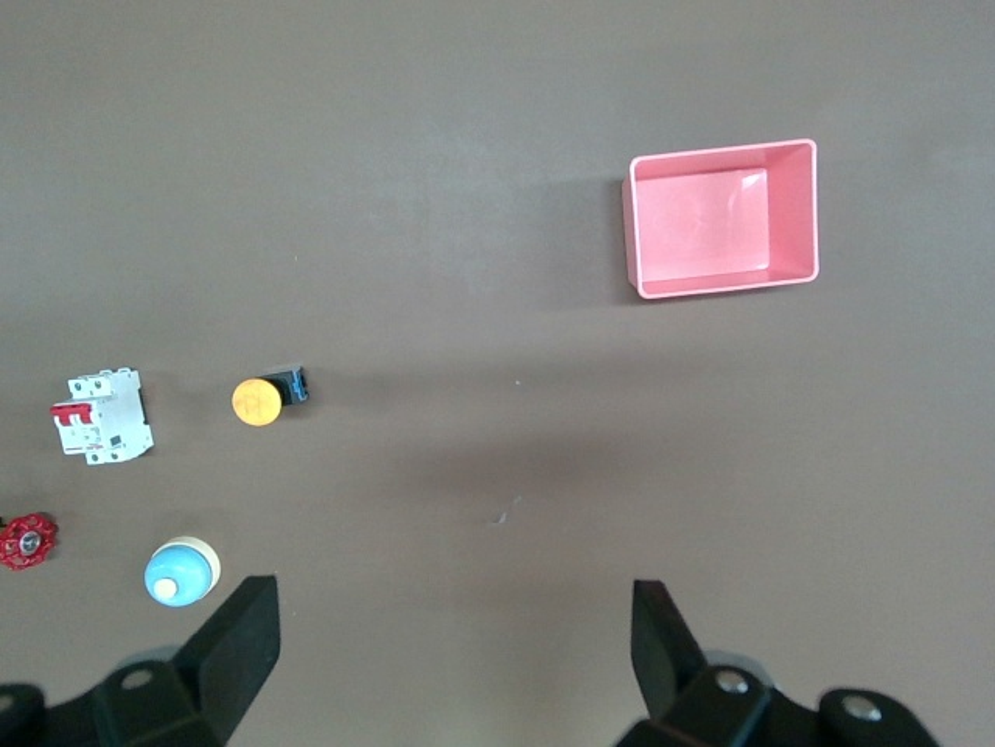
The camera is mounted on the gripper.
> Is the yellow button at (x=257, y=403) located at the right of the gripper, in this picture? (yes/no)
No
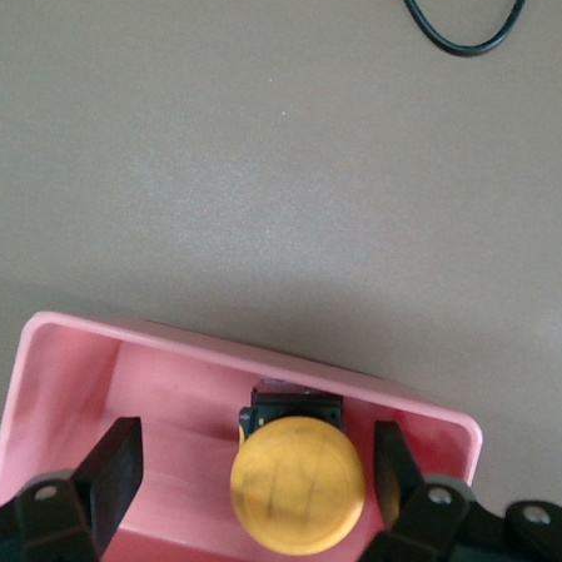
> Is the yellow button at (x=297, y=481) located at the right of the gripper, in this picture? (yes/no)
Yes
